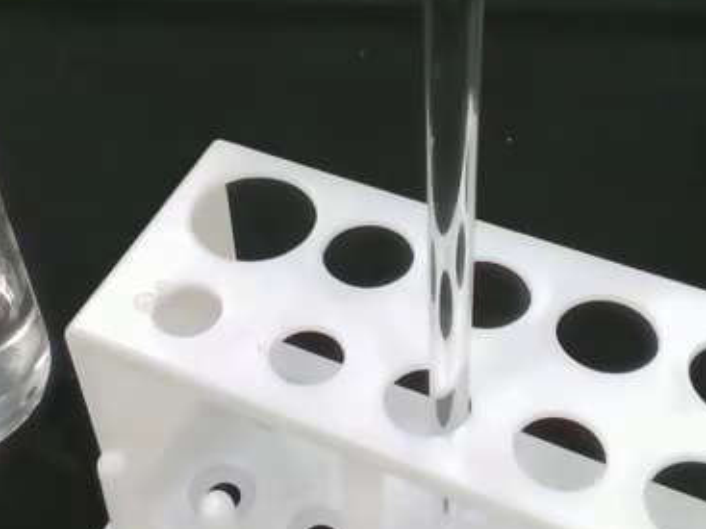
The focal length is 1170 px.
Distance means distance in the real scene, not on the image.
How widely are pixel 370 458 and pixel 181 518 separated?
101 millimetres

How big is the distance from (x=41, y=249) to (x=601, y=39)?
232 mm

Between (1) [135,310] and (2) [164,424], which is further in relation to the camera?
(2) [164,424]

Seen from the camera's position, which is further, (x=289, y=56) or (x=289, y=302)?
(x=289, y=56)

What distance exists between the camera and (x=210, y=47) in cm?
47.1

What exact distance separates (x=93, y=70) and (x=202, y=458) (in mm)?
195

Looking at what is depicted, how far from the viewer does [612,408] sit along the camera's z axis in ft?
0.813

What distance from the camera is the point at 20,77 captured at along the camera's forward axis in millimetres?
460

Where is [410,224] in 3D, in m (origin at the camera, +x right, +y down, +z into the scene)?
(0.014, -0.010, 0.285)

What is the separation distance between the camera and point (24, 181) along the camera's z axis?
16.63 inches

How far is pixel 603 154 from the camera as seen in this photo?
0.426 meters

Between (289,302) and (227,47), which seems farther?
(227,47)

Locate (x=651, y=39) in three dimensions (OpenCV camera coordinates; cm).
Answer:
(11.7, -8.9, 46.8)

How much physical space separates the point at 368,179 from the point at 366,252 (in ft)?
0.410

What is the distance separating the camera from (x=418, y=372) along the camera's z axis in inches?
10.58

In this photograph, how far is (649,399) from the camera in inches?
9.82

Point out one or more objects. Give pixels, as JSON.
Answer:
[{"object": "glass rod", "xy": [451, 191]}]

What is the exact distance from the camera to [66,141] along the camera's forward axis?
436 millimetres
